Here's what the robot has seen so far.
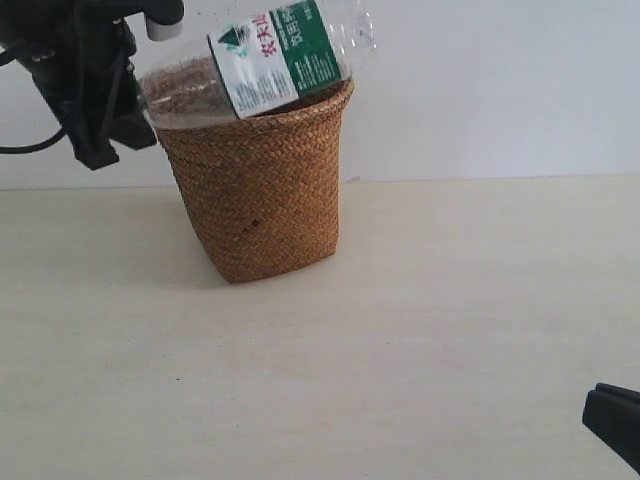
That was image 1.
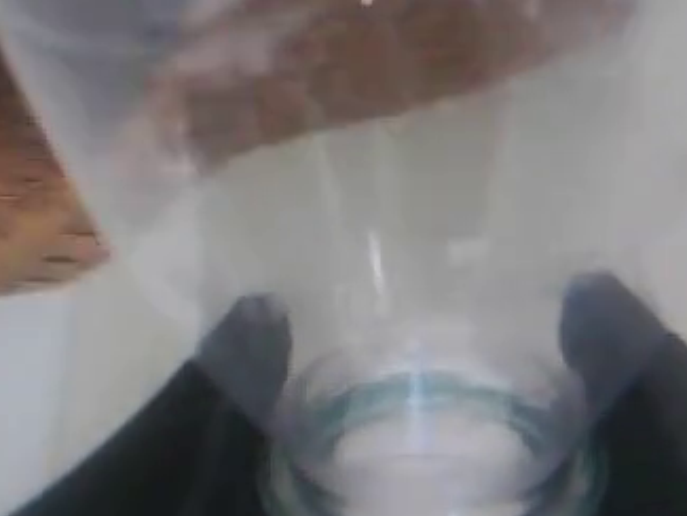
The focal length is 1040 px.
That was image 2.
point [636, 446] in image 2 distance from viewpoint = 97 mm
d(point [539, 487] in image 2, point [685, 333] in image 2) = 293 mm
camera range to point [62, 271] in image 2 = 211 mm
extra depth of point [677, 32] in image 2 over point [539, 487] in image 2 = 242 mm
